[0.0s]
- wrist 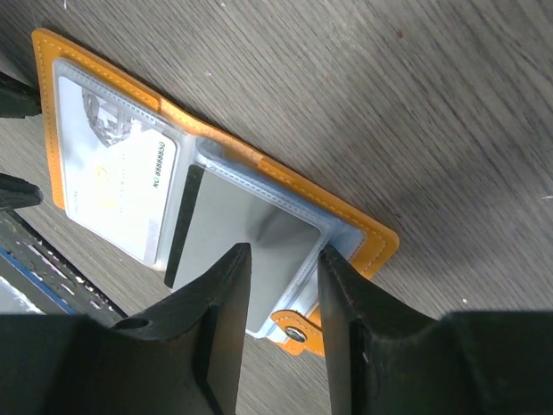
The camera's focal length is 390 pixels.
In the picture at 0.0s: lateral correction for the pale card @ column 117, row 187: left
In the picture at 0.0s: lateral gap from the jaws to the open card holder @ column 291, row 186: 0.4 cm to the right
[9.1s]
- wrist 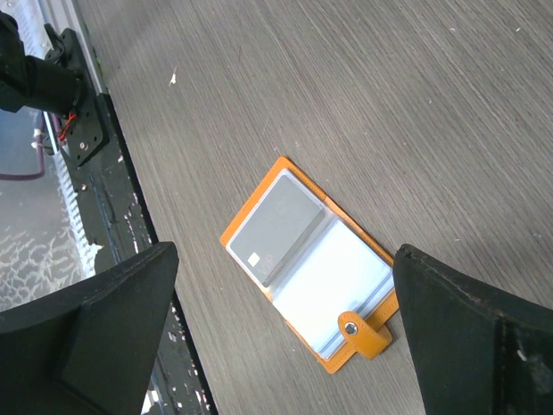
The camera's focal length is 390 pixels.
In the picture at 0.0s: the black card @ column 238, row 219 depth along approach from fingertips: 1.1 cm
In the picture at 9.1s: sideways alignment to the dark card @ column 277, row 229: 0.7 cm to the left
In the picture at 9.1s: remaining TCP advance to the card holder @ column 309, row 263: 8.4 cm
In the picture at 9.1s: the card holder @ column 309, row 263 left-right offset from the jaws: 1.9 cm to the right
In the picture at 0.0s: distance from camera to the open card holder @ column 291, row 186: 13.9 cm
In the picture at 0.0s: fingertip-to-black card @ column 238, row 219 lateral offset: 1.7 cm to the left
